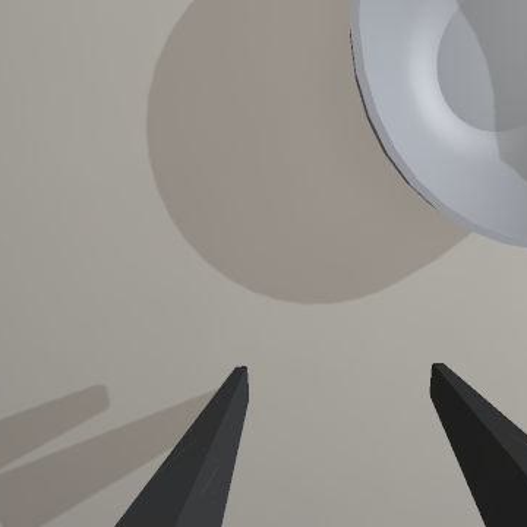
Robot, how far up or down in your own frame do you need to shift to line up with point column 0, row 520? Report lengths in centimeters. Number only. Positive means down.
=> +13.4
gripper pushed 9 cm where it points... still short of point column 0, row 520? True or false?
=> False.
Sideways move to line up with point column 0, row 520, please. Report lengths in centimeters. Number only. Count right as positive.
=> -20.9
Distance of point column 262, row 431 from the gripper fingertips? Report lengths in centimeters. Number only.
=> 10.1
